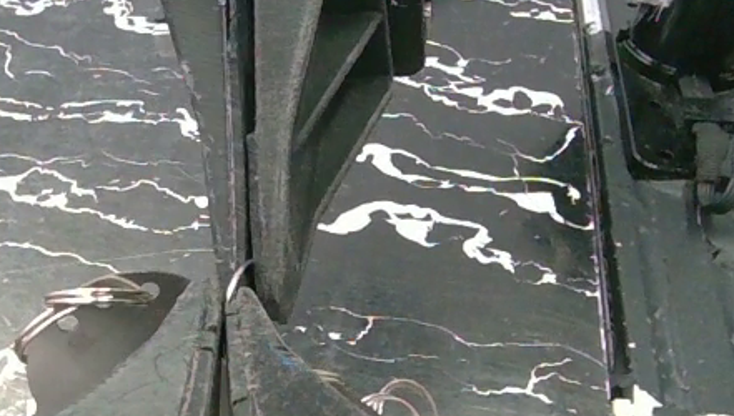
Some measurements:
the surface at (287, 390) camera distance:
8.9 centimetres
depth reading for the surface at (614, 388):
29.4 centimetres
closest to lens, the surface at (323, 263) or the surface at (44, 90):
the surface at (323, 263)
